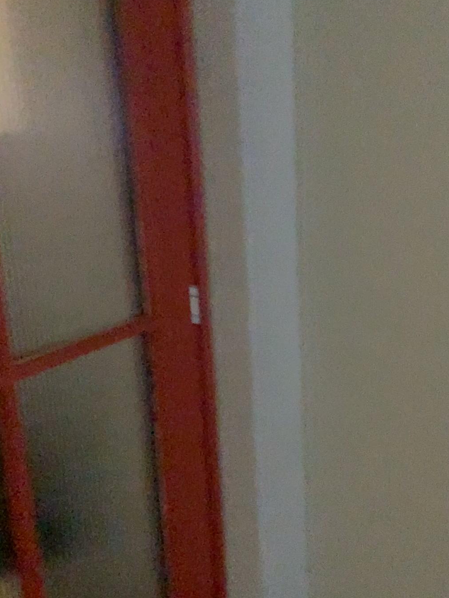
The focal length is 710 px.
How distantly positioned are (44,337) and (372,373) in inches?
33.1

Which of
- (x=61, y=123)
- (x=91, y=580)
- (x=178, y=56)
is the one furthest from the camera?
(x=91, y=580)

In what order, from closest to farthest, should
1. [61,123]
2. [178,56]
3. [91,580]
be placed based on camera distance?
[178,56], [61,123], [91,580]

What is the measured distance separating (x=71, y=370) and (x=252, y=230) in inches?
23.8

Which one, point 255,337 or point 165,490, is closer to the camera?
point 165,490

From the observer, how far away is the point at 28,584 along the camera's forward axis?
132cm

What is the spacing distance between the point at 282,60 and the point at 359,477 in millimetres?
1112

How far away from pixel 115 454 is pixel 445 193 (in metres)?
1.06

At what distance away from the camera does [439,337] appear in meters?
1.69

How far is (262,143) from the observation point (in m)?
1.70

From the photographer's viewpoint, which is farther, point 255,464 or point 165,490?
point 255,464

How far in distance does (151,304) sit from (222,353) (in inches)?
9.7

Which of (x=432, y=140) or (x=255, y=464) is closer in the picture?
(x=432, y=140)

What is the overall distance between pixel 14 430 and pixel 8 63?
930 millimetres

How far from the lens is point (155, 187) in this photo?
58.0 inches

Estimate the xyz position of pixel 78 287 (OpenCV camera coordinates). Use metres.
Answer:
(-0.37, -0.03, 1.80)

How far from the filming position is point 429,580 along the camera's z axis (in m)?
1.85

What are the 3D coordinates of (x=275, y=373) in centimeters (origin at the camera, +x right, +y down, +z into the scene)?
(13, 20, 184)

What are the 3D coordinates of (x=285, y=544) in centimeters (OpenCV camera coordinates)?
(17, 68, 196)

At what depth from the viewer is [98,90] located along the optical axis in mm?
1647

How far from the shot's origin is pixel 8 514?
1.28m

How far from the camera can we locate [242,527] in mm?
1815

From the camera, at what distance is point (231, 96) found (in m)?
1.54
